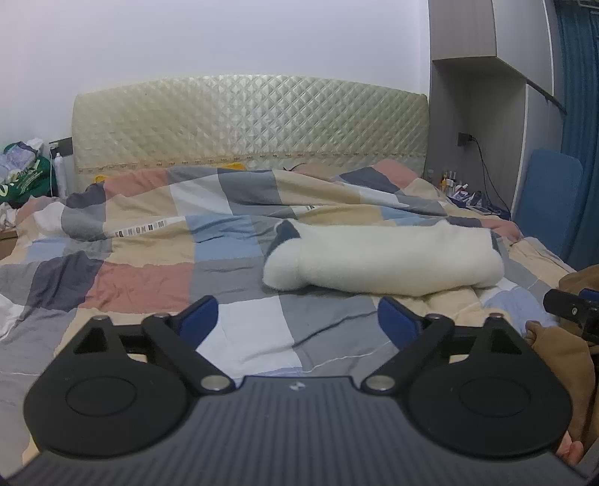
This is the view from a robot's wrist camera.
Question: Is a bed in the frame?
Answer: yes

Question: How far away from the viewer does the spot at pixel [179, 288] sit in meters? No need to be exact. Number only.
Answer: 0.53

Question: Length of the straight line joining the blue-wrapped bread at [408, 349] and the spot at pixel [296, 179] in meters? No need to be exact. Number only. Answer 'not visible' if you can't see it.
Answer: not visible

Question: what's the real distance the spot at pixel [315, 305] to the spot at pixel [279, 369]
In meters, please. No need to be exact. Number only.
Answer: 0.16

